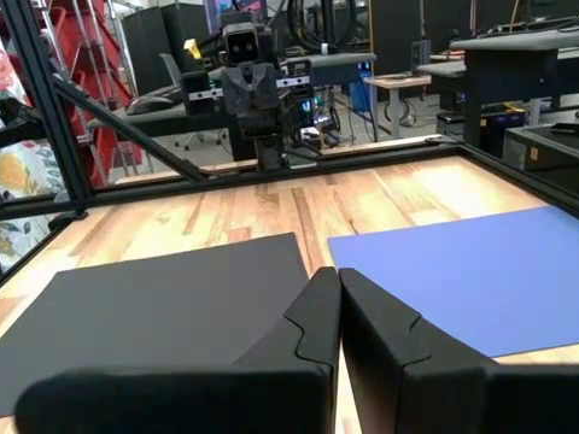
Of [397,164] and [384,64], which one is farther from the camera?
[384,64]

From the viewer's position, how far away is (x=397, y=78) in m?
2.705

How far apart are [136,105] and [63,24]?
1.595m

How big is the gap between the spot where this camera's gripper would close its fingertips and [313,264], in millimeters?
347

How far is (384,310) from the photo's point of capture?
76mm

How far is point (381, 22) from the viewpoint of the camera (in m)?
3.083

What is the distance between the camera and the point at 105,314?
0.416 metres

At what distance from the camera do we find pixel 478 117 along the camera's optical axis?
3.728ft

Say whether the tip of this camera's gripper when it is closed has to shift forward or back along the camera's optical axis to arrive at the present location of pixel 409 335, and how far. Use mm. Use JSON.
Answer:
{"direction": "back", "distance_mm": 43}

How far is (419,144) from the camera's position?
809 mm

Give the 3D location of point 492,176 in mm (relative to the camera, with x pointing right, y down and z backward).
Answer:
(335, -66, -630)

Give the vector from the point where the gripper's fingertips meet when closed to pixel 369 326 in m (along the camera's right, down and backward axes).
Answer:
(0.001, 0.002, 0.036)

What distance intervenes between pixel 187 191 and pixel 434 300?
0.524m

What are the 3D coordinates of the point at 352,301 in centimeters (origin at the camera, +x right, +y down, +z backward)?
(1.4, 1.8, -8.3)

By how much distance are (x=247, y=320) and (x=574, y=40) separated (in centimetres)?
83.7

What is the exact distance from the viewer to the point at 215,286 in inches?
17.30

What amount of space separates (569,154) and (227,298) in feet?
3.646

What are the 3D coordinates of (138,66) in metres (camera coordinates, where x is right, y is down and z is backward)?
(-1.774, -1.763, -4.641)

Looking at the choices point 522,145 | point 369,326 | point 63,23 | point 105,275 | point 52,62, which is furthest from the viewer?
point 63,23

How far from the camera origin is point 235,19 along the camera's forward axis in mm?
596

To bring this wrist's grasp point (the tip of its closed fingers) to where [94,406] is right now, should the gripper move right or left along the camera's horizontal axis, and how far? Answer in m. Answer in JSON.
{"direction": "left", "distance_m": 0.032}

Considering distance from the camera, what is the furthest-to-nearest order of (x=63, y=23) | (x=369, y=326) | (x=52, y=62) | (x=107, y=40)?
(x=107, y=40), (x=63, y=23), (x=52, y=62), (x=369, y=326)

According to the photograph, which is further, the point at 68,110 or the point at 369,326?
the point at 68,110

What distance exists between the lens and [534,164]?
1.233 meters

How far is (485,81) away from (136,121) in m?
0.955

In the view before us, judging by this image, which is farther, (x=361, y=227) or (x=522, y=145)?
(x=522, y=145)

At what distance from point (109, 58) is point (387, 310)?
3.130 meters
